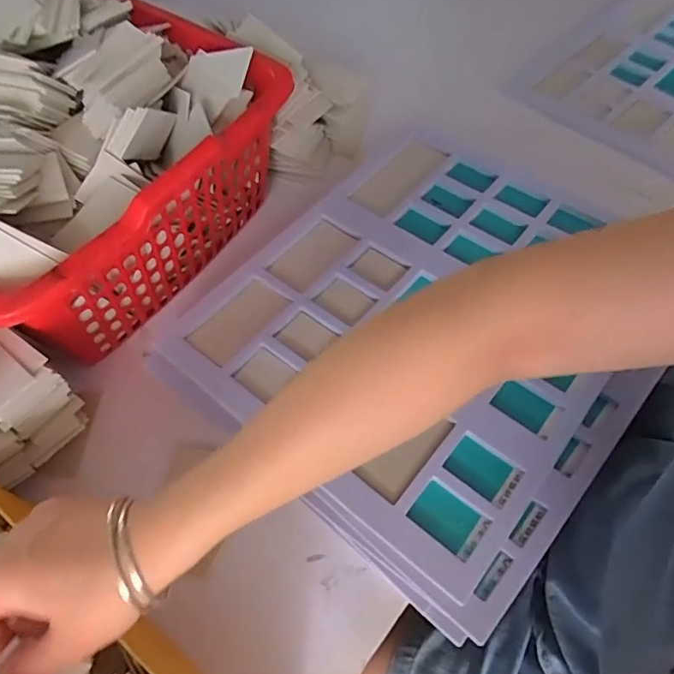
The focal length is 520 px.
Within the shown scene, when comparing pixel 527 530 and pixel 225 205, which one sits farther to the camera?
pixel 225 205

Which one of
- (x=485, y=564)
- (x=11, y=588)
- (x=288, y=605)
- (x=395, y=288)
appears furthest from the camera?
(x=395, y=288)

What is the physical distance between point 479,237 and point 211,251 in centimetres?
30.5

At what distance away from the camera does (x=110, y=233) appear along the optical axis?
0.422 meters

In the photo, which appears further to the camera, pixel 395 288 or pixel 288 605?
pixel 395 288

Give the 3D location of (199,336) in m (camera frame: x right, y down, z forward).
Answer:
(-0.131, -0.001, 0.497)

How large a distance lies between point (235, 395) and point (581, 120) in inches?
24.38

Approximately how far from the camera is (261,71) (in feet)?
1.803

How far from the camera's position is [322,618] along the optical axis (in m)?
0.432

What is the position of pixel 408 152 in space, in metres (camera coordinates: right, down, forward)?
(0.086, -0.225, 0.641)

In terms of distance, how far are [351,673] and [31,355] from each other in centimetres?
36.3

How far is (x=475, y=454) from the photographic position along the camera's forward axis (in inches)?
17.40

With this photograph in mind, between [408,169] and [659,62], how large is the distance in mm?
492

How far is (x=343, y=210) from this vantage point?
58.7 centimetres

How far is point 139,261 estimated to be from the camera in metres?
0.495

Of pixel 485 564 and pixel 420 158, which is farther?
pixel 420 158

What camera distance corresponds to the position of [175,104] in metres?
0.556

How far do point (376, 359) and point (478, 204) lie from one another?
15.16 inches

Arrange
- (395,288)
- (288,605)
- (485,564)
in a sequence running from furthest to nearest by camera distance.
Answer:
1. (395,288)
2. (288,605)
3. (485,564)

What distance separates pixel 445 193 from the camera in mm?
600

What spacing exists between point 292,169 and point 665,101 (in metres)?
0.541

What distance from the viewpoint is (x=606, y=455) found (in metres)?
0.437

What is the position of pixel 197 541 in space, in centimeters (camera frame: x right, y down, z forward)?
(-7.2, 10.6, 26.8)
